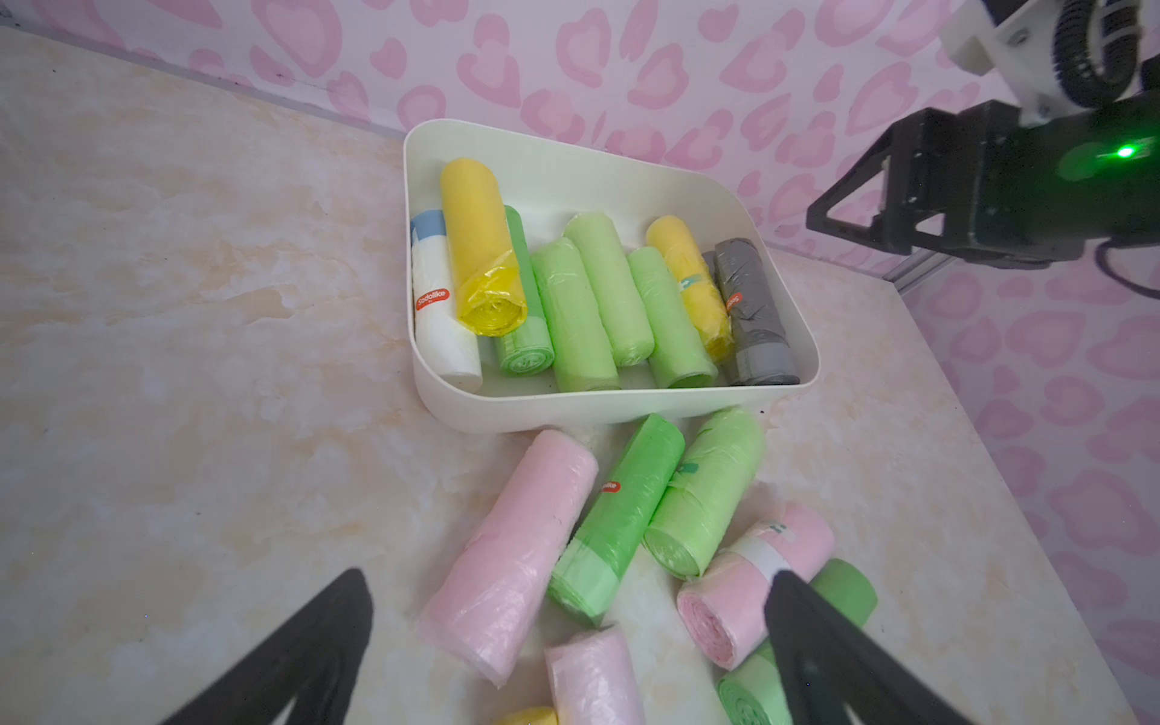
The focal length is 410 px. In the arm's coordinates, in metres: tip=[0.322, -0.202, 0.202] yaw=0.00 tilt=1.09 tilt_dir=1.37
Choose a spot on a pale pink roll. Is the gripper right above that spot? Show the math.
Pale pink roll: at (477, 617)
Spot straight below the gripper: (465, 620)
Error right in the image ≈ 0.006 m
Error up in the image ≈ 0.001 m
Image right, in the arm's axes = (cos(yaw), sin(yaw)) = (cos(0.00), sin(0.00)) = (1.000, 0.000)
Image up, in the arm's axes = (-sin(yaw), cos(yaw)) = (0.000, 1.000)
Move = error right × image right + error up × image up = 0.006 × (1.000, 0.000) + 0.001 × (0.000, 1.000) = (0.006, 0.001) m
Goal = tip + move = (0.322, -0.202) + (0.006, 0.001) = (0.328, -0.201) m
Distance to move = √(0.006² + 0.001²) = 0.006 m
Lined up (within 0.02 m)? 0.006 < 0.02, so yes
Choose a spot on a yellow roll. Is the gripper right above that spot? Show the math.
Yellow roll: at (485, 267)
Spot straight below the gripper: (465, 620)
Error right in the image ≈ -0.020 m (measured in the arm's xy plane; from this camera angle, the point appears right of the landing spot)
Error up in the image ≈ 0.187 m
Image right, in the arm's axes = (cos(yaw), sin(yaw)) = (cos(0.00), sin(0.00)) = (1.000, 0.000)
Image up, in the arm's axes = (-sin(yaw), cos(yaw)) = (0.000, 1.000)
Move = error right × image right + error up × image up = -0.020 × (1.000, 0.000) + 0.187 × (0.000, 1.000) = (-0.020, 0.187) m
Goal = tip + move = (0.322, -0.202) + (-0.020, 0.187) = (0.302, -0.015) m
Distance to move = √((-0.020)² + 0.187²) = 0.188 m
Lined up (within 0.02 m)? 0.188 ≥ 0.02, so no
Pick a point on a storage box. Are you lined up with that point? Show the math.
Storage box: at (557, 179)
Spot straight below the gripper: (465, 620)
Error right in the image ≈ 0.043 m
Error up in the image ≈ 0.365 m
Image right, in the arm's axes = (cos(yaw), sin(yaw)) = (cos(0.00), sin(0.00)) = (1.000, 0.000)
Image up, in the arm's axes = (-sin(yaw), cos(yaw)) = (0.000, 1.000)
Move = error right × image right + error up × image up = 0.043 × (1.000, 0.000) + 0.365 × (0.000, 1.000) = (0.043, 0.365) m
Goal = tip + move = (0.322, -0.202) + (0.043, 0.365) = (0.365, 0.163) m
Distance to move = √(0.043² + 0.365²) = 0.368 m
Lined up (within 0.02 m)? 0.368 ≥ 0.02, so no
